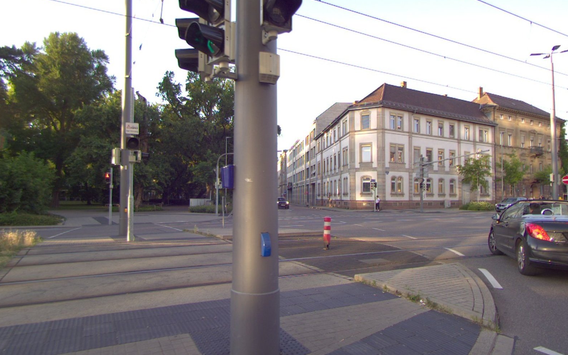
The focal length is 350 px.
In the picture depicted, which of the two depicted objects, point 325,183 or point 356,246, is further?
point 325,183

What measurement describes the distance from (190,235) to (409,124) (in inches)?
1582

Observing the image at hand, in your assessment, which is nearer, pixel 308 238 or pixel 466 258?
pixel 466 258

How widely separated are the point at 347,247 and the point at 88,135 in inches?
1367

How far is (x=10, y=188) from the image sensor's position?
796 inches

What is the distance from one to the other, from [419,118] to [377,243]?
41064 millimetres

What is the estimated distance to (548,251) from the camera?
595 centimetres

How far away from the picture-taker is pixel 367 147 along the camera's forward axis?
1720 inches

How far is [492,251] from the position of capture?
880cm

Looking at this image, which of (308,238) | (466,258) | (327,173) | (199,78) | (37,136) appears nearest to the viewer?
(199,78)

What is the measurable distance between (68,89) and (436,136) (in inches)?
1819

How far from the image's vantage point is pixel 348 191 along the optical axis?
44.6 m

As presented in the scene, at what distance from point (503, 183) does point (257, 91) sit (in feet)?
209

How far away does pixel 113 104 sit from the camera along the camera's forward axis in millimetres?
35821

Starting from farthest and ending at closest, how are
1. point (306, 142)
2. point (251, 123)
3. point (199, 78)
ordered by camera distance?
point (306, 142) → point (199, 78) → point (251, 123)

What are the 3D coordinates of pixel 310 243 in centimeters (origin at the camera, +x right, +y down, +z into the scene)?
(75, 179, 998)

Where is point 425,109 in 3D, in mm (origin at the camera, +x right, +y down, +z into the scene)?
(18270, -8410, 46761)

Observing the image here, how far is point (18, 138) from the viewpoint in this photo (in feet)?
133

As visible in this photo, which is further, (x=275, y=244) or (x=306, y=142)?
(x=306, y=142)

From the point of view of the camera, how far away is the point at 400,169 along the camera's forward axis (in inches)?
1754

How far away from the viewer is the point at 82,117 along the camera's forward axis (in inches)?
1524

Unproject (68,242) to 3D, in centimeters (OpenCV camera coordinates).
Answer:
(-577, 168, 928)

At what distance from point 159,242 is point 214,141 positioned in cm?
3632
